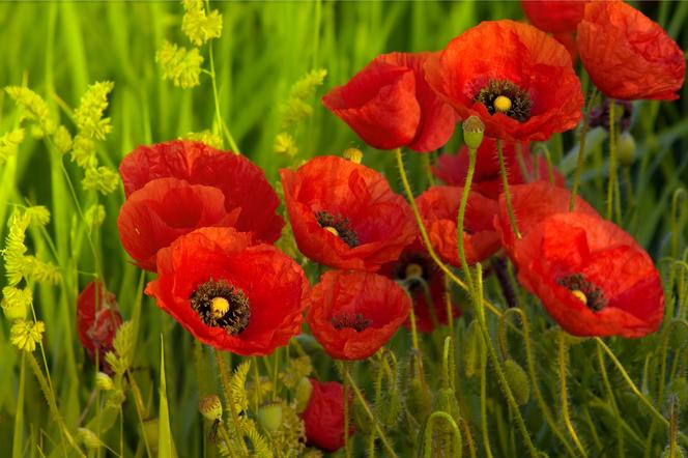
Operator: Depth to the hairy flower stem @ column 425, row 231, please.
1: 34 in
2: 111 in
3: 201 in
4: 61 in
Robot: 1
Operator: Can u tell how long the red poppy flower @ column 212, row 175 is
1: 3 in
2: 7 in
3: 4 in
4: 10 in
Robot: 1
Operator: Tell me the distance between the red poppy flower @ column 212, row 175 and the hairy flower stem @ column 425, row 231.
1: 4 in
2: 2 in
Robot: 1
Operator: ok so the flower head @ column 230, row 291 and the green stem @ column 611, row 162, which one is further away from the camera in this shot
1: the flower head
2: the green stem
Robot: 2
Operator: Give me the range from the camera to the curved stem @ column 507, row 191.
1: 33 in
2: 20 in
3: 54 in
Robot: 1
